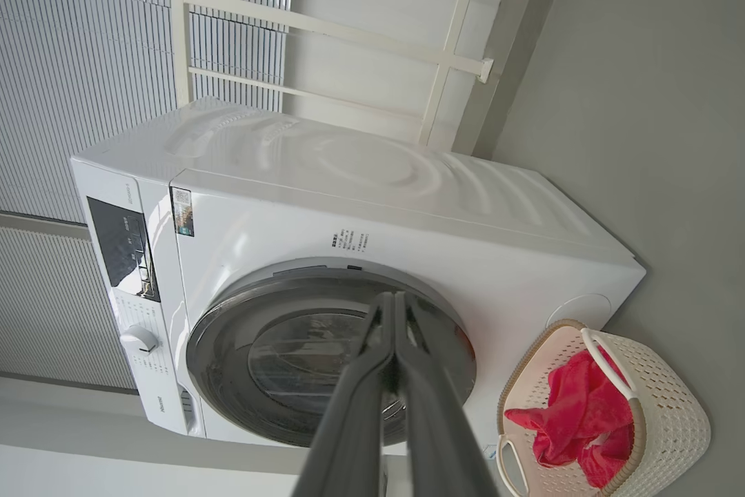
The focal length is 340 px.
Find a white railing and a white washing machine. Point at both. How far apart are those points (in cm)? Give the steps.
White railing: at (443, 57), depth ≈ 104.3 cm
White washing machine: at (268, 216), depth ≈ 42.5 cm
Difference across the image ≈ 64.9 cm
Depth difference = 104.3 - 42.5 = 61.8 cm
Total distance = √(difference across the image² + depth difference²) = √(64.9² + 61.8²) = 89.6 cm
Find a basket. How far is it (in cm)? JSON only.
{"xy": [673, 430], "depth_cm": 33.3}
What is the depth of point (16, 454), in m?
1.548
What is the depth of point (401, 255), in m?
0.455
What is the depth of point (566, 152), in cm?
74.3
